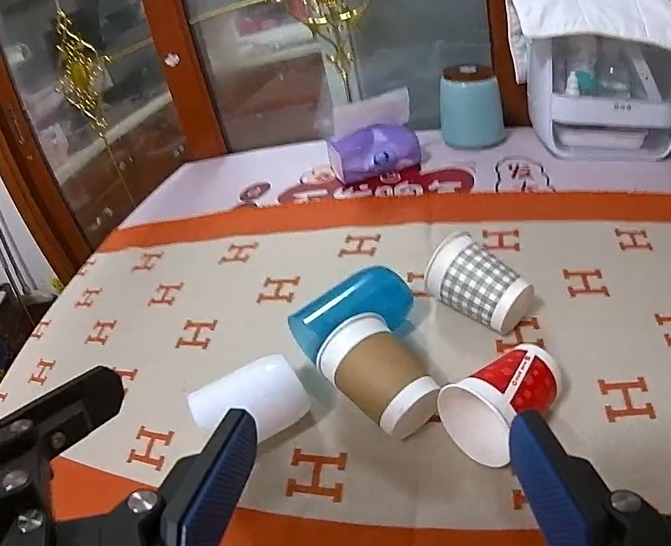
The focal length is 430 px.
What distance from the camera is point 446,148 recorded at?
71.6 cm

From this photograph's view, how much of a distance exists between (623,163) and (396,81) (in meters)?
0.465

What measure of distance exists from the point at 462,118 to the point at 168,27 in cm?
63.9

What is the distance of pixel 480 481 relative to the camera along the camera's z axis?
27.1 cm

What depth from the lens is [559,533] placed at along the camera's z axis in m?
0.072

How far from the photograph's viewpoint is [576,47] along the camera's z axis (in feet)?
1.650

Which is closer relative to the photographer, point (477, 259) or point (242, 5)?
point (477, 259)

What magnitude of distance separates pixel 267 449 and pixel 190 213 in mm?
510

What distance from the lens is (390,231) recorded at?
543 millimetres

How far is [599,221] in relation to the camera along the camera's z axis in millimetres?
468

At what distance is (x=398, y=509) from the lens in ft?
0.889

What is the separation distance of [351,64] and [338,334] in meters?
0.658

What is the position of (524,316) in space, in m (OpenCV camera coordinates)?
(0.183, 0.041, 0.382)

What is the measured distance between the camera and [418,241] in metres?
0.516

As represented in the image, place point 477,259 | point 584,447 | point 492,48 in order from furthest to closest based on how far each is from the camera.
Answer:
1. point 492,48
2. point 477,259
3. point 584,447

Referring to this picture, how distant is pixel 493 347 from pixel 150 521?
0.346 meters

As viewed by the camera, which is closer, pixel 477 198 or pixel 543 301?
pixel 543 301

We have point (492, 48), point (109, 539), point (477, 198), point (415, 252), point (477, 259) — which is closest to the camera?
point (109, 539)

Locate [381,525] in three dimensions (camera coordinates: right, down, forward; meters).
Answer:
(0.029, 0.179, 0.264)

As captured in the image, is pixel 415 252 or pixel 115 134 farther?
pixel 115 134

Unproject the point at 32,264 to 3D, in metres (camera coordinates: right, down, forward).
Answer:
(-1.169, -0.054, 1.331)

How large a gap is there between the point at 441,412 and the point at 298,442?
123 mm

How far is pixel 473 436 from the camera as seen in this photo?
0.285 m
